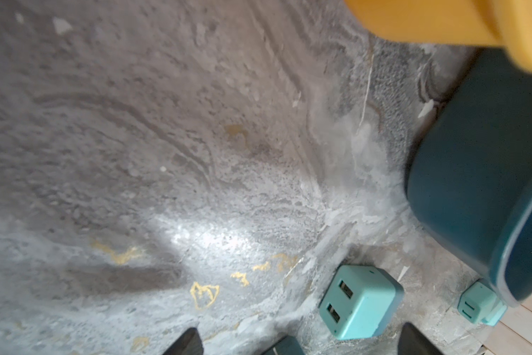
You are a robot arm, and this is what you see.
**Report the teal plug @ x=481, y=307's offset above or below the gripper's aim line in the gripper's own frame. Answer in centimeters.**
down: 16.2 centimetres

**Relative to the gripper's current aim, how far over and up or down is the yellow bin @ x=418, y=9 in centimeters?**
right: 3.2 centimetres, up: 10.2 centimetres

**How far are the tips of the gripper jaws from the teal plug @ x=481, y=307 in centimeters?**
31.8 centimetres

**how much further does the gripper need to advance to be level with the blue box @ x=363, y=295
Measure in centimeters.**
4.1 centimetres

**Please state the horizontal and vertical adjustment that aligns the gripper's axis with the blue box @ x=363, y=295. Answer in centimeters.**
right: 3.8 centimetres, down: 2.5 centimetres

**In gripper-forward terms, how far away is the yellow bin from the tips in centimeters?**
1.7 centimetres

